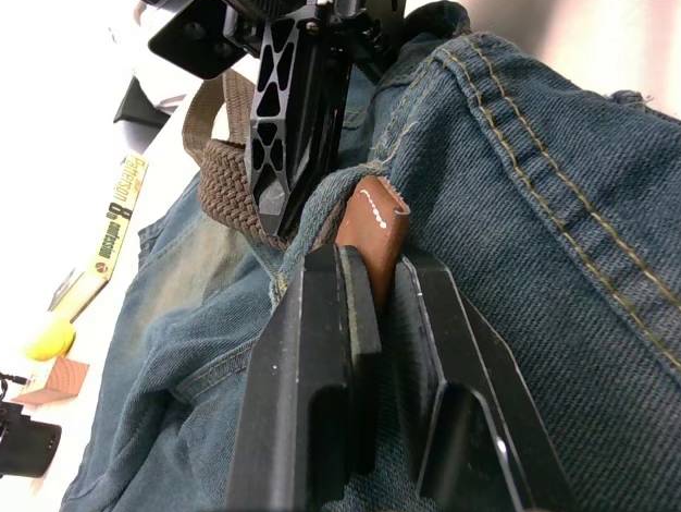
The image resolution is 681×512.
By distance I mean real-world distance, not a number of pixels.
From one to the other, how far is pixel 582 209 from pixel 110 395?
1.035 feet

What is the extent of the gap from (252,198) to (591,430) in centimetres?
13.3

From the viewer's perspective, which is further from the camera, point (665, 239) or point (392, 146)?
point (392, 146)

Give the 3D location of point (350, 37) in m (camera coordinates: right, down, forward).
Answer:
(0.004, -0.077, 0.151)

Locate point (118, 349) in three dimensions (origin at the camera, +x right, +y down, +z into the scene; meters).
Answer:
(-0.174, 0.073, 0.333)

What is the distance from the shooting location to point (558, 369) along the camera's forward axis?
84 mm

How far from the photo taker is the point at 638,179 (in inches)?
3.49

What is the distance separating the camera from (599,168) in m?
0.092

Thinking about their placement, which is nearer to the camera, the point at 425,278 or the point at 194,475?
the point at 425,278

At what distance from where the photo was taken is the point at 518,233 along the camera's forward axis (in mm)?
96

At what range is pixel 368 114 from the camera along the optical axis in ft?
0.588

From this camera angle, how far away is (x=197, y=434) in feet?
0.616

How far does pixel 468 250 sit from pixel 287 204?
0.075 m

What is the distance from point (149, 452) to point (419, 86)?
214mm

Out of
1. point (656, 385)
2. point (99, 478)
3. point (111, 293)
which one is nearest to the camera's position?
point (656, 385)

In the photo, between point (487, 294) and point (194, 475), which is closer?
point (487, 294)

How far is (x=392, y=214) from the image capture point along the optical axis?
0.087m

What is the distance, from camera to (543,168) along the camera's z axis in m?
0.098

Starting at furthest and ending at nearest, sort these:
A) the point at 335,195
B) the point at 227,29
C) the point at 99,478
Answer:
the point at 99,478, the point at 227,29, the point at 335,195

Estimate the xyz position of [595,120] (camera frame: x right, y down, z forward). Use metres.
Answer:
(0.060, -0.032, 0.100)

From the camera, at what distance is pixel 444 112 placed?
0.364 ft

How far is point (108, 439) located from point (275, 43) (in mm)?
257

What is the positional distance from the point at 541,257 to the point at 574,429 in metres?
0.034
